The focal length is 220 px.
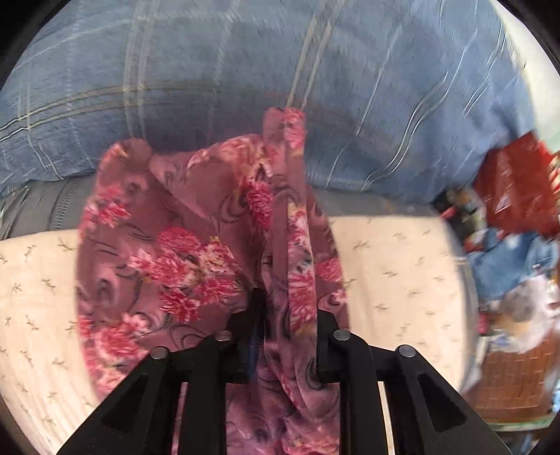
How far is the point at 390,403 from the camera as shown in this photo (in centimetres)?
5.2

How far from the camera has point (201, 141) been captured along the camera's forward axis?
196 mm

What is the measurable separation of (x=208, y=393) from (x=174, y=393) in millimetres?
19

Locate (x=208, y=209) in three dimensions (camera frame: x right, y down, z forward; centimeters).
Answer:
(-5.0, -1.9, 14.3)

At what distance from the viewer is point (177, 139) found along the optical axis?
0.612 ft

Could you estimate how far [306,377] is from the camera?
69mm

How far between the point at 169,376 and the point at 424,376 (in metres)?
0.086

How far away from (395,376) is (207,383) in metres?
0.063

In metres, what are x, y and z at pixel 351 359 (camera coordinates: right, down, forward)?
(0.024, 0.042, 0.062)

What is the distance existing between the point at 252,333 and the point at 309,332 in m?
0.022

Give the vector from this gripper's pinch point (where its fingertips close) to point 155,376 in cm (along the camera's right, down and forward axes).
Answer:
(-4.1, 1.1, -8.0)

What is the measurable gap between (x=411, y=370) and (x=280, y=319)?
56mm

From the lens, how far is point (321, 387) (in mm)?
69

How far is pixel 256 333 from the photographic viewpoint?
0.264 ft

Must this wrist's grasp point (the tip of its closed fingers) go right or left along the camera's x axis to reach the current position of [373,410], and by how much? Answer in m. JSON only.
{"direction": "right", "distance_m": 0.026}

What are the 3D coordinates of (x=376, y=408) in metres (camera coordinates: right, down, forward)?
(0.026, 0.048, 0.041)

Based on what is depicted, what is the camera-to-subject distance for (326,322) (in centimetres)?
8.6

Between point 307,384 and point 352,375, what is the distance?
2.3 cm

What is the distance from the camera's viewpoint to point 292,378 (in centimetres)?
7.4

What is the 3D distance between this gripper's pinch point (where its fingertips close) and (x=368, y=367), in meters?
0.079

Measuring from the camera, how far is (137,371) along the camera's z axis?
0.051 m
